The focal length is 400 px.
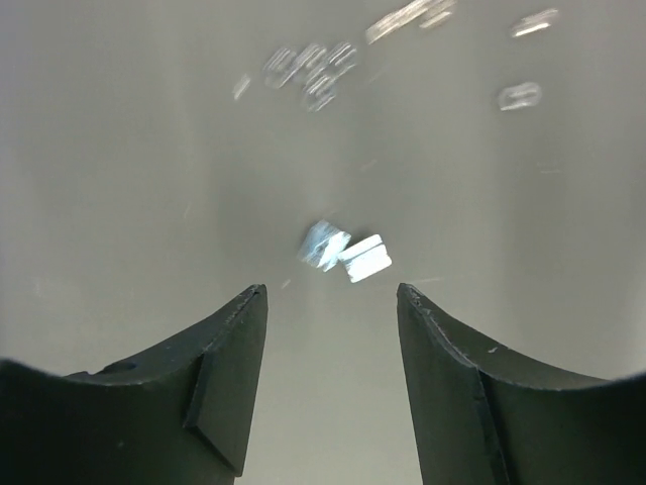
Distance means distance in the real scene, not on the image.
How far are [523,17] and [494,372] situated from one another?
217 millimetres

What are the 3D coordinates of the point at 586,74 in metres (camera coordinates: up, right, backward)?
(0.096, 0.148, -0.222)

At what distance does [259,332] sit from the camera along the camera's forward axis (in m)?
0.137

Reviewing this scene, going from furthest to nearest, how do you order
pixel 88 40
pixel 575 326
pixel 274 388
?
pixel 575 326 > pixel 274 388 > pixel 88 40

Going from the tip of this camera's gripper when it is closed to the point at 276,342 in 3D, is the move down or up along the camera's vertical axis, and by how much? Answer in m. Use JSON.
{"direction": "down", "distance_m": 0.037}

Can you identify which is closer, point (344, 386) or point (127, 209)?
point (127, 209)

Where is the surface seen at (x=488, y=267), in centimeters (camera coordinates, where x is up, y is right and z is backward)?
(-1.4, 9.5, -23.5)

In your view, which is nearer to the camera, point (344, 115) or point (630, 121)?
point (344, 115)

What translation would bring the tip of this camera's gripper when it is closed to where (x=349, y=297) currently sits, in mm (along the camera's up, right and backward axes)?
(-12, 11, -77)

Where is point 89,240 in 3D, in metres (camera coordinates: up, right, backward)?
(0.001, -0.123, -0.202)

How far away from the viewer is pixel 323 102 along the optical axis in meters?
0.206

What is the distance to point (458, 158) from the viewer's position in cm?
22.1

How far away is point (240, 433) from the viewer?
110 mm

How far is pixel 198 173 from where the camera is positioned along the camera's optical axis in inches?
8.02

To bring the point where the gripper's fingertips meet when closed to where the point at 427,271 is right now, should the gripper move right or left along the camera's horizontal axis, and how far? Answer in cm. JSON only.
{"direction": "right", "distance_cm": 5.7}

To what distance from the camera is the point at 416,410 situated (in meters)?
0.117

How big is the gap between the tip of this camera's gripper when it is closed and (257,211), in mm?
81

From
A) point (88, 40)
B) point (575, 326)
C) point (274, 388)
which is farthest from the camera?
point (575, 326)

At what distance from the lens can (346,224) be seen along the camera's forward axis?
21.9cm

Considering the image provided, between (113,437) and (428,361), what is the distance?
7.3 cm

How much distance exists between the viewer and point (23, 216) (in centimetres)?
19.6

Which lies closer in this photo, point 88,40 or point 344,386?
point 88,40

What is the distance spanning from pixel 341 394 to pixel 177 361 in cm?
17.5

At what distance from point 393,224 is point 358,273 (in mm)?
33

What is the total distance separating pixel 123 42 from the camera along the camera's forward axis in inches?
7.44

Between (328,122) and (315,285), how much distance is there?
0.291 feet

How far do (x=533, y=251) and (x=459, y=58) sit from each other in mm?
120
